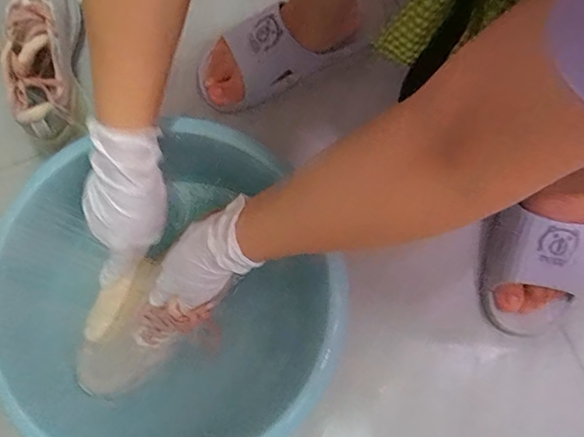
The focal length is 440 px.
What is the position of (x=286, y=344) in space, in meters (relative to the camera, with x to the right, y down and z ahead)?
(-0.007, 0.136, 0.468)

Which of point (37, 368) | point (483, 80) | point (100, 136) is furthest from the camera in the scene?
point (37, 368)

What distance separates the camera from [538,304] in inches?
20.27

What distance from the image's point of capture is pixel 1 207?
0.529 metres

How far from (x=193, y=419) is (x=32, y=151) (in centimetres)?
39.5

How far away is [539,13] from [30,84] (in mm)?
492

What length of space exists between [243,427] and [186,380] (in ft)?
0.261

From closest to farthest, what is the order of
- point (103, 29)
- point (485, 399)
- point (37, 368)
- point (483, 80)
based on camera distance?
point (483, 80) → point (103, 29) → point (37, 368) → point (485, 399)

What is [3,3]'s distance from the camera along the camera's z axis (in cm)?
50.6

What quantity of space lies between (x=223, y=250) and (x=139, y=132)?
0.391ft

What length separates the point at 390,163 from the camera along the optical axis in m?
0.275

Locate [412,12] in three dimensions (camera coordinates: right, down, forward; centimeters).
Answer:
(10.8, -18.9, 43.6)

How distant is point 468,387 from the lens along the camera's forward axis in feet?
1.708

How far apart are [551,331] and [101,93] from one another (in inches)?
20.86

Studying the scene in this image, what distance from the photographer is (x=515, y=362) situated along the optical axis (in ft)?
1.718

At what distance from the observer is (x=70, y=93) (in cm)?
49.1

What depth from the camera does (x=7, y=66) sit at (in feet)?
1.535

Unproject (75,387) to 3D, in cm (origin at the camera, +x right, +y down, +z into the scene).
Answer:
(-22.5, 17.6, 42.5)

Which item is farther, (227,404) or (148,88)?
(227,404)

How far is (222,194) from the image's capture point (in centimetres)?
52.0

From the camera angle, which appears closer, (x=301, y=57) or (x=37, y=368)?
(x=37, y=368)

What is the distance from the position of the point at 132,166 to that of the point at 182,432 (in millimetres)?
273

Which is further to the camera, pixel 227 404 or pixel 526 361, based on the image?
pixel 526 361
